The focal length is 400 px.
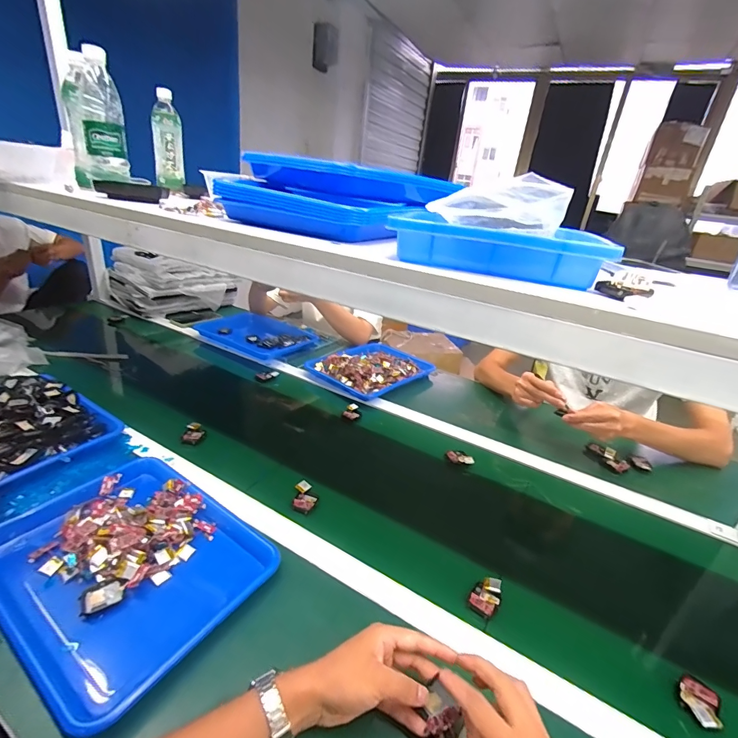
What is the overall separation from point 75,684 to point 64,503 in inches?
10.18

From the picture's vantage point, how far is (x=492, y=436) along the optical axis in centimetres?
94.7

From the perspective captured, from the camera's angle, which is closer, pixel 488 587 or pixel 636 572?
pixel 488 587

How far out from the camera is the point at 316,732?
377mm

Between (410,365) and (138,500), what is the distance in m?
0.726

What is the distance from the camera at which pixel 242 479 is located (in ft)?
2.170

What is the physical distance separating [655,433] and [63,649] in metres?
1.011

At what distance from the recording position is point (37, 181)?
734mm

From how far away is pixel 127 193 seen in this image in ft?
2.154

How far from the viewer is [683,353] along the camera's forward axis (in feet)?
1.025

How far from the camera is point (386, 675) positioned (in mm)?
368

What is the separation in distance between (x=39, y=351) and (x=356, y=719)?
1.064 metres

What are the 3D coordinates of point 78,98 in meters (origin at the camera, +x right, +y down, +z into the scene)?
(-0.469, -0.437, 0.639)

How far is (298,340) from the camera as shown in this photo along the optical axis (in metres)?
1.195

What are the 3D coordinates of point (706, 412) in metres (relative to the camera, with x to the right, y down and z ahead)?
(0.719, 0.092, 0.842)

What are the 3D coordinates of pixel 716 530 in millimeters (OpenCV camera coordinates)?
(604, 280, 687)

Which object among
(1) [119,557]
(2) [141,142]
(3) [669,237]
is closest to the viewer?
(1) [119,557]

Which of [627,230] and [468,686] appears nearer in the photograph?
[468,686]

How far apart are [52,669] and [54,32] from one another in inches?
56.46

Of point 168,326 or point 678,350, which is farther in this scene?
point 168,326

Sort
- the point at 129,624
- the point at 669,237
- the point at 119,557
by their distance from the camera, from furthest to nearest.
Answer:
1. the point at 669,237
2. the point at 119,557
3. the point at 129,624

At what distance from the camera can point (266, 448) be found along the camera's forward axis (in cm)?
217.8

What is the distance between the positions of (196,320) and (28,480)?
0.794 meters
